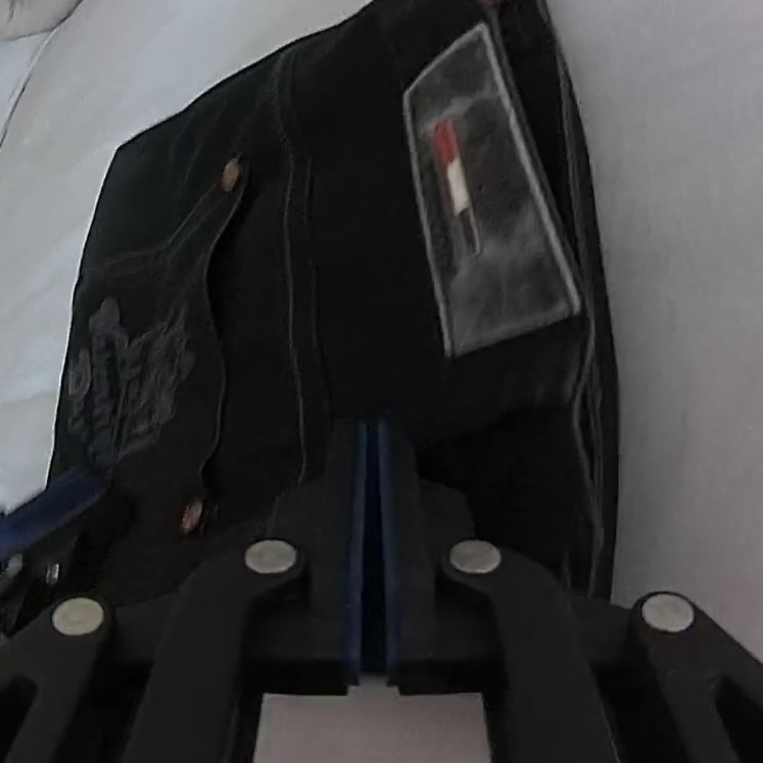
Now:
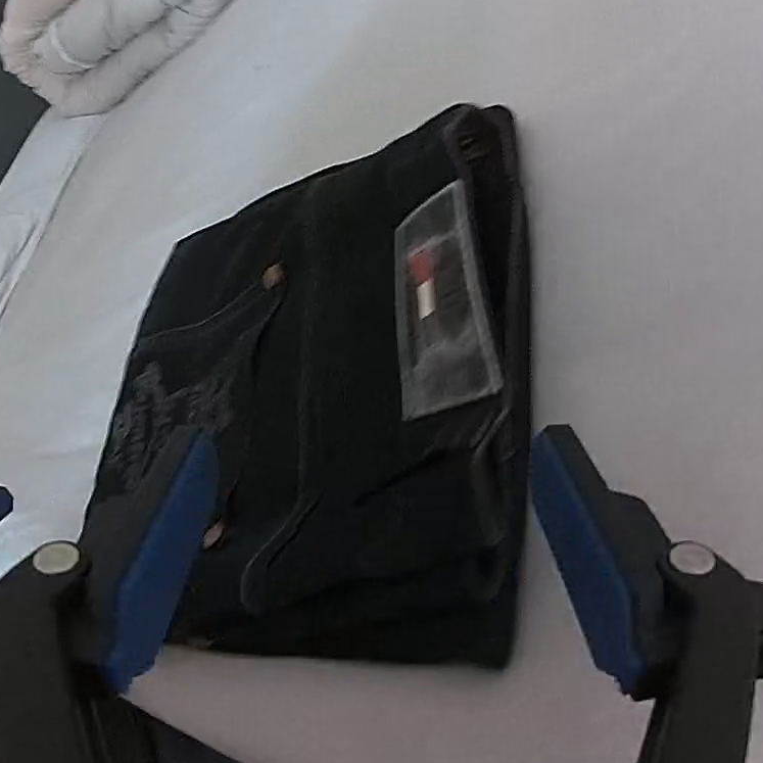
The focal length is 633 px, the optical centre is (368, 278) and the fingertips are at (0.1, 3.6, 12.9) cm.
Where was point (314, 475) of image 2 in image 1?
[319, 434]
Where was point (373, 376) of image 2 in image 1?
[392, 297]
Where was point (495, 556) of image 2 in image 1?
[591, 557]
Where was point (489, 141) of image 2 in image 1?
out of view
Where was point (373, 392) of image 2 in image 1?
[394, 319]
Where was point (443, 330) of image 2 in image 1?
[489, 228]
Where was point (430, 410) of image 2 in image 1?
[483, 340]
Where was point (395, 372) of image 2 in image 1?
[426, 290]
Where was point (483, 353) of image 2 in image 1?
[555, 256]
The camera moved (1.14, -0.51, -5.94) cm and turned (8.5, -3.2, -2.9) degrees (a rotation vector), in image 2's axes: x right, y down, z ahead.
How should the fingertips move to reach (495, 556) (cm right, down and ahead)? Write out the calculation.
In image 1: (591, 557)
Lens distortion: significant, but it mostly cancels in the depth
With the camera's turn undone = (591, 557) rotated by (-8.5, 3.2, 2.9) degrees = (634, 700)
Disparity in y = 700 - 556 = 144 px
Pixels from centre = 700 - 278 = 422 px
Depth = (focal length * move down - pixels from centre * move ahead) / disparity = (633 * (-0.51) - 422 * (-5.94)) / 144 = (-322.83 - (-2506.68)) / 144 = 2183.85 / 144 = 15.2 cm
Right of the camera ≈ 3.3 cm
Down from the camera ≈ 7.3 cm
From the fingertips = (right, down, depth) - fingertips = (3.3, 7.3, 15.2) - (0.1, 3.6, 12.9) = (3.2, 3.7, 2.3) cm
Between the fingers? no
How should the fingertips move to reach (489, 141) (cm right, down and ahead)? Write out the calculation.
In image 1: out of view, so can't triangulate
Depth by eye ≈ 23.5 cm
Right of the camera ≈ 4.6 cm
Down from the camera ≈ -5.2 cm
From the fingertips = (right, down, depth) - fingertips = (4.6, -5.2, 23.5) - (0.1, 3.6, 12.9) = (4.5, -8.8, 10.6) cm
Between the fingers? no
